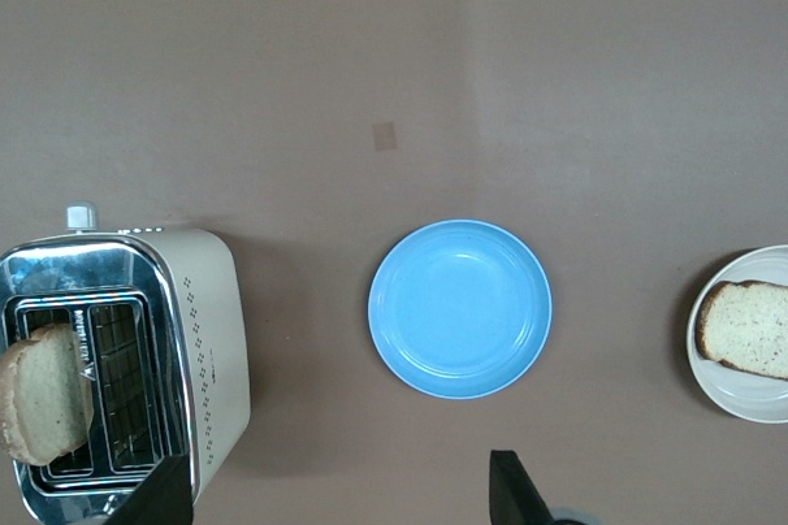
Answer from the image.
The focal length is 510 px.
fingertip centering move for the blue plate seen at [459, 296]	Right: 10.3 centimetres and up: 0.1 centimetres.
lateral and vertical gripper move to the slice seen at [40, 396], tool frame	Left: 24.6 centimetres and down: 5.1 centimetres.
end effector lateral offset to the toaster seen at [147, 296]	Left: 16.8 centimetres.
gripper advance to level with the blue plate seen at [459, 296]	40.0 centimetres.
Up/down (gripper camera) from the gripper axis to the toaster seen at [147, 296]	Up.
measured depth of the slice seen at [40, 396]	38.1 centimetres.
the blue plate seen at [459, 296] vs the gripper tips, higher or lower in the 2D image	Higher.
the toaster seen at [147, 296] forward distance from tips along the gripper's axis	22.9 centimetres.
